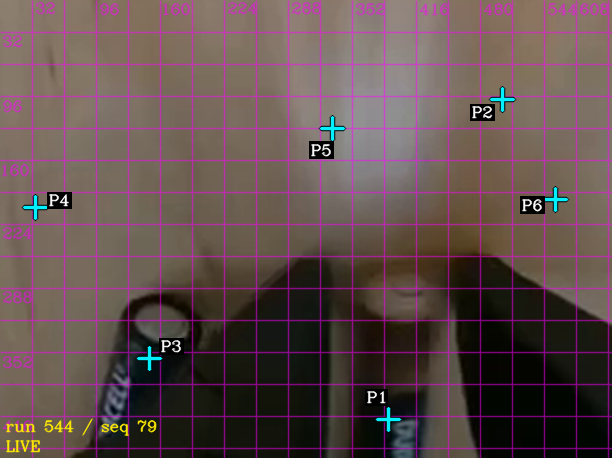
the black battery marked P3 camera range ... 4 inches
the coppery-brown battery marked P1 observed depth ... 4 inches
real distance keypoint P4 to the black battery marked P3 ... 1 inch
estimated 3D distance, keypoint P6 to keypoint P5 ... 1 inch
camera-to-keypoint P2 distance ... 4 inches
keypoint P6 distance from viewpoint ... 4 inches
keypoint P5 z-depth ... 4 inches
